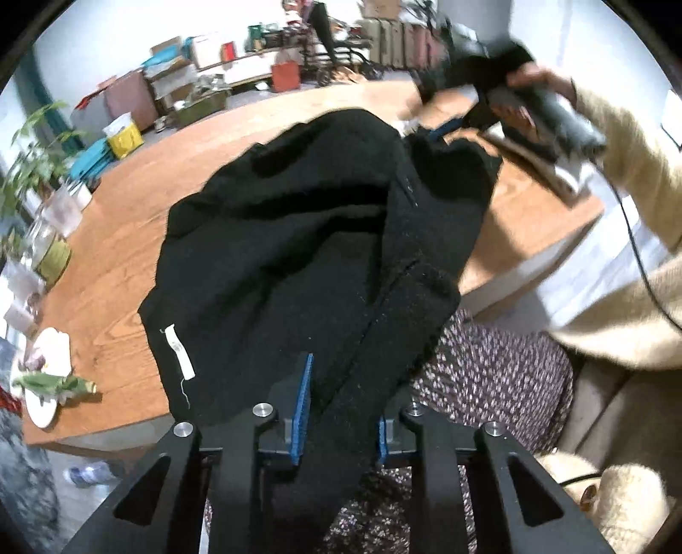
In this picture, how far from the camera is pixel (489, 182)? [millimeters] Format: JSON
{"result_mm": 282}
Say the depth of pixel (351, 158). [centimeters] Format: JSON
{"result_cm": 28.6}
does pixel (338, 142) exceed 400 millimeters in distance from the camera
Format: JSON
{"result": false}
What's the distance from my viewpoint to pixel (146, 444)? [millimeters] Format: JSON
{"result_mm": 205}
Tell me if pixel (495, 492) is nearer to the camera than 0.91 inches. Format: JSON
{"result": false}
